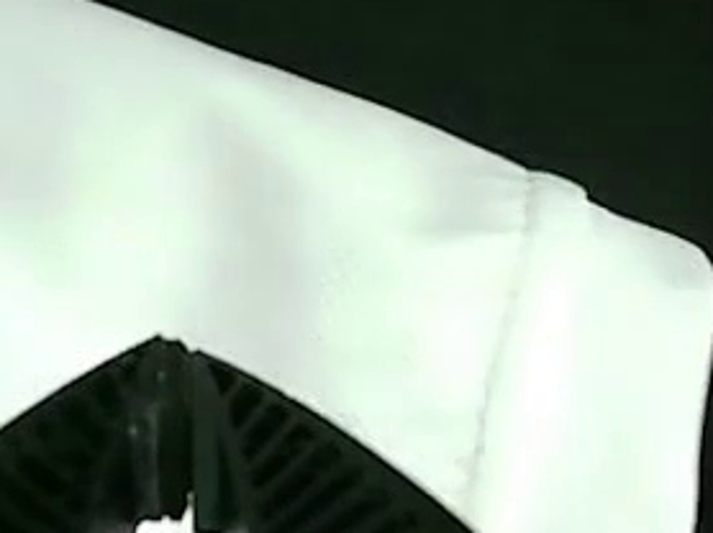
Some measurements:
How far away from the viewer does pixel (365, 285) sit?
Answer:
It's roughly 16.5 cm from the lens.
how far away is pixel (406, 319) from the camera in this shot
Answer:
I'd estimate 16.7 cm.
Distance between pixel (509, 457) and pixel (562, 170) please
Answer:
roughly 4.2 cm
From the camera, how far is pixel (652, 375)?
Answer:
It's roughly 17.6 cm from the lens.
